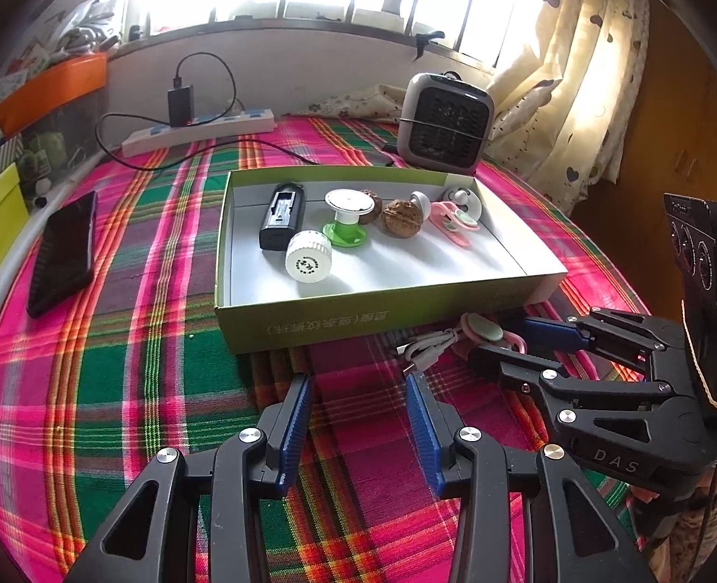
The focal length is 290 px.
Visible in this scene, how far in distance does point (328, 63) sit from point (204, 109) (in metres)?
0.264

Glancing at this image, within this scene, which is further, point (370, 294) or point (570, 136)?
point (570, 136)

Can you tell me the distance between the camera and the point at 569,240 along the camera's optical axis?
1.045 ft

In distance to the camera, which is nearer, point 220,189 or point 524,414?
point 524,414

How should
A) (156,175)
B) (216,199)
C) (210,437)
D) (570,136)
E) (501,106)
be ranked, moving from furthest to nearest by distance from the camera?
(570,136), (501,106), (156,175), (216,199), (210,437)

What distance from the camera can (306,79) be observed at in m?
0.462

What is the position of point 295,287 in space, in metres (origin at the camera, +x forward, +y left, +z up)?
(0.170, 0.037, 0.002)

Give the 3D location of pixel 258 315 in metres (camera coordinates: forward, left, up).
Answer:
(0.116, 0.042, -0.010)

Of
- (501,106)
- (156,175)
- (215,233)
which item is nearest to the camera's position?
(215,233)

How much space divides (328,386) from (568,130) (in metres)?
0.965

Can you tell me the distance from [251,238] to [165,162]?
0.242 meters

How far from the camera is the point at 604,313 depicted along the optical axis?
0.135 m

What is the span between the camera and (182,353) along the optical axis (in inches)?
5.08

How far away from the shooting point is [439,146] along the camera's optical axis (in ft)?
1.074

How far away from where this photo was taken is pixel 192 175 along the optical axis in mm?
261

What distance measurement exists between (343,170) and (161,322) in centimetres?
18.1

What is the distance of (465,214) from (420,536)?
0.231m

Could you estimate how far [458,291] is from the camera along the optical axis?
14.9cm

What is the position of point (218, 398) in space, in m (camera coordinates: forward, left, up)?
(0.118, 0.066, -0.050)

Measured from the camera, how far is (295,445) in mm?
80

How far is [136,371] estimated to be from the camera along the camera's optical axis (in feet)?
0.378

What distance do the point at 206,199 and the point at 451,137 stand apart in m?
0.294

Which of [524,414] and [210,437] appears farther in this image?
[524,414]
